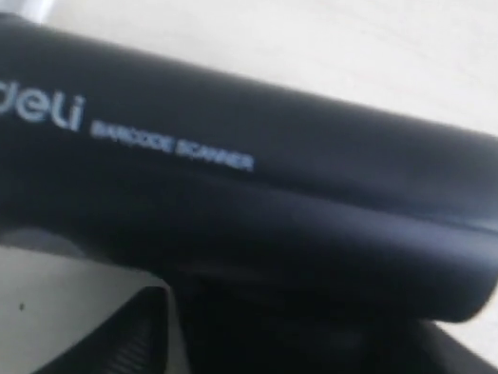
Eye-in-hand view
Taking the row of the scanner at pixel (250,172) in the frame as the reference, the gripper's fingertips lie below it.
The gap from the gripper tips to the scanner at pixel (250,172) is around 5.5 cm.
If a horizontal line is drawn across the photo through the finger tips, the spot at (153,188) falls above it.
